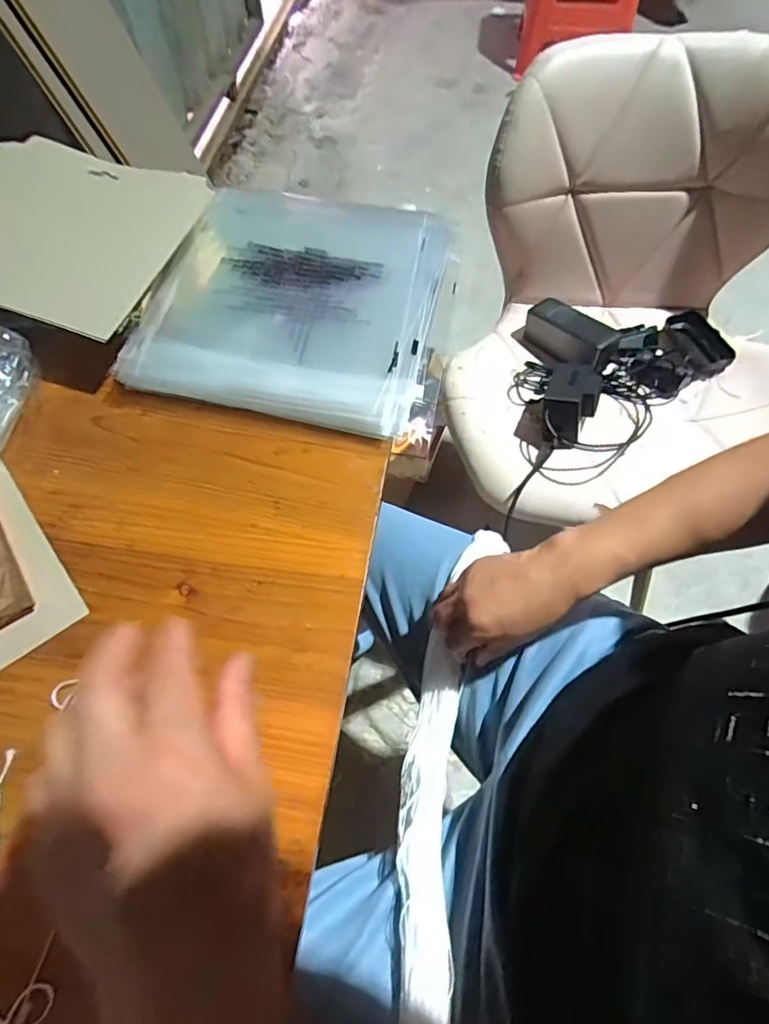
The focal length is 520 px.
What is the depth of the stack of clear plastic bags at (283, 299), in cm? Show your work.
Edges: (138, 322), (432, 382)
Physical span: about 23.5 cm
Apparent span = sqrt((432 - 138)^2 + (382 - 322)^2) = 300 px
Depth = focal length * physical span / apparent span = 520 * 23.5 / 300 = 40.7 cm
